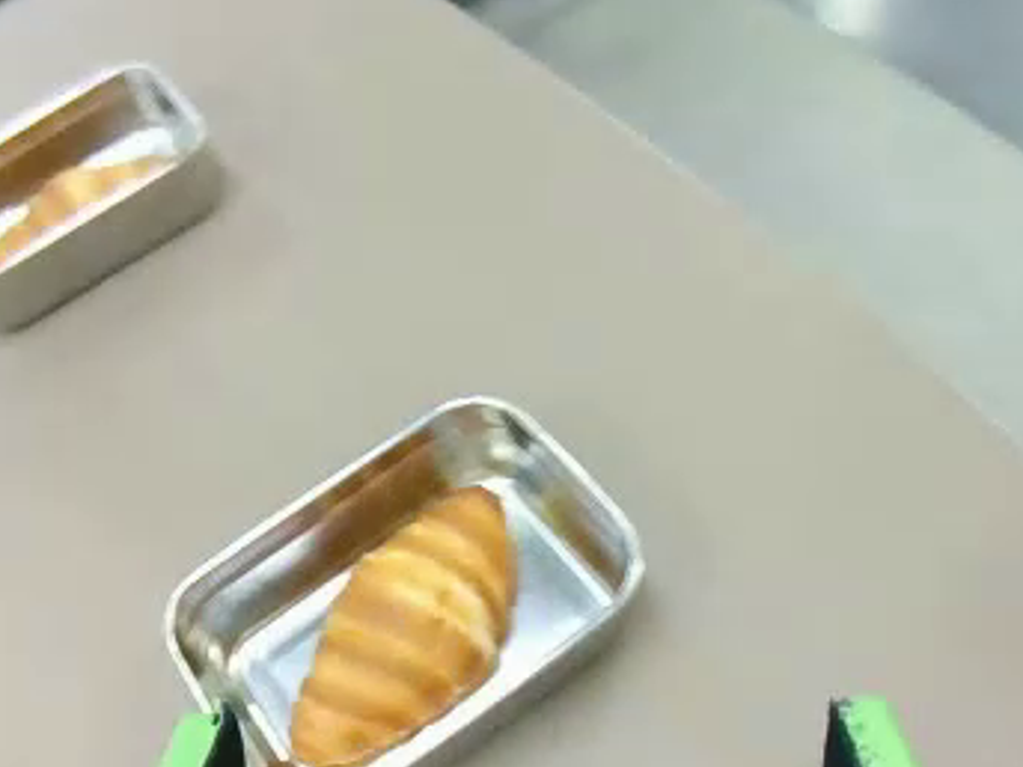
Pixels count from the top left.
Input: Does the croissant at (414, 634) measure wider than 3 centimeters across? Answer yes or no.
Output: Yes
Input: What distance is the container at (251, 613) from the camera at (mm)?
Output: The range from the camera to the container at (251, 613) is 475 millimeters.
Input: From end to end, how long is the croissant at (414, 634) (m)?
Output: In the real world, the longest dimension of the croissant at (414, 634) is about 0.112 meters.
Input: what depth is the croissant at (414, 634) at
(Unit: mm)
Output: The estimated depth of the croissant at (414, 634) from the camera is 410 millimeters.
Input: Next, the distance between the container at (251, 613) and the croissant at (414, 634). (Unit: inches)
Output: The direct distance between the container at (251, 613) and the croissant at (414, 634) works out to 3.9 inches.
